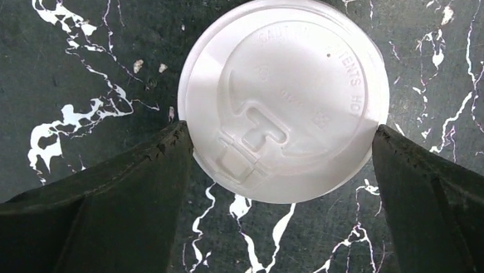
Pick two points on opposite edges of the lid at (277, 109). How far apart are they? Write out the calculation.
Real span ~ 8.3 cm
Edge pixels: (240, 194), (324, 3)
Span in pixels = sqrt((324 - 240)**2 + (194 - 3)**2) = 209 px
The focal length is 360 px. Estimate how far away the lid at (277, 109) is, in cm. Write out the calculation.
Distance from the camera = focal length * real span / span in pixels = 360 * 8.3 / 209 = 14.3 cm
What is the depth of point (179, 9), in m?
0.168
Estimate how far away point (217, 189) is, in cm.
19.8
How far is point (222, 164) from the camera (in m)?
0.143
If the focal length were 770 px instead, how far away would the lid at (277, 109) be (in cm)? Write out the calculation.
Distance from the camera = focal length * real span / span in pixels = 770 * 8.3 / 209 = 30.6 cm
